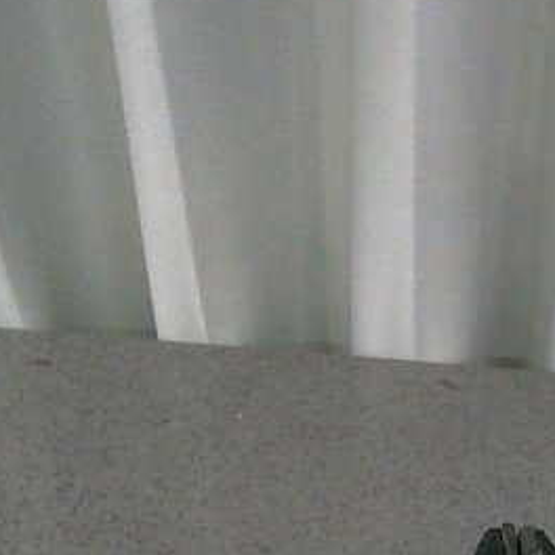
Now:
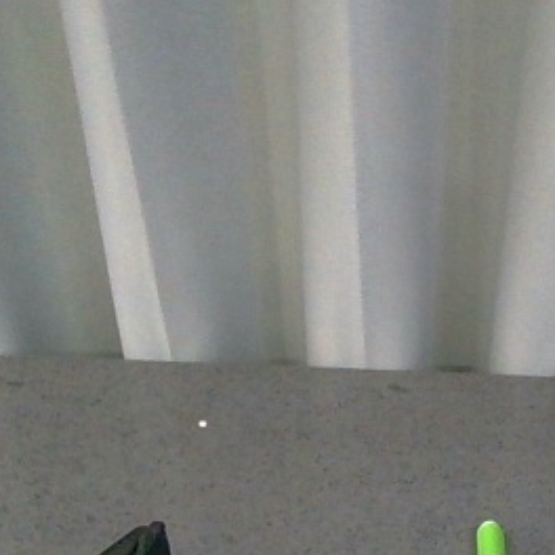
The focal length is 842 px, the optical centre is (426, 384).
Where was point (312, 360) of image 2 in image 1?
[357, 349]
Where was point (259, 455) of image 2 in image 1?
[299, 453]
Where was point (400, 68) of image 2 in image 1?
[469, 34]
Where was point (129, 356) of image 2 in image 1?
[163, 336]
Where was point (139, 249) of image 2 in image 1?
[177, 224]
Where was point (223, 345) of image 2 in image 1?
[263, 328]
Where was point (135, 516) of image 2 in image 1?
[164, 517]
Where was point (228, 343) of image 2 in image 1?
[268, 327]
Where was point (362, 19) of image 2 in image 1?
out of view
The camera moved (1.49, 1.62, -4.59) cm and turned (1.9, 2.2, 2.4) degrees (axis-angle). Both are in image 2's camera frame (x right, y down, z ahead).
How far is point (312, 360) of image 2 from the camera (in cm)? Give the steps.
Same point in image 1: (357, 349)
Lens distortion: small
Corrected for the turn = (357, 349) rotated by (-1.9, -2.2, -2.4) degrees = (324, 380)
Shift in y = 380 − 360 = 20 px
Pixels from centre = 380 − 384 = -4 px
Depth = (focal length × move down − pixels from centre × move ahead) / shift = (842 × 1.62 − (-4) × (-4.59)) / 20 = (1364.04 − 18.36) / 20 = 1345.68 / 20 = 67.3 cm
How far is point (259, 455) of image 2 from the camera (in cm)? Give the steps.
Same point in image 1: (299, 453)
Lens distortion: small
Corrected for the turn = (299, 453) rotated by (-1.9, -2.2, -2.4) degrees = (269, 488)
Shift in y = 488 − 455 = 33 px
Pixels from centre = 488 − 384 = 104 px
Depth = (focal length × move down − pixels from centre × move ahead) / shift = (842 × 1.62 − 104 × (-4.59)) / 33 = (1364.04 − (-477.36)) / 33 = 1841.4 / 33 = 55.8 cm
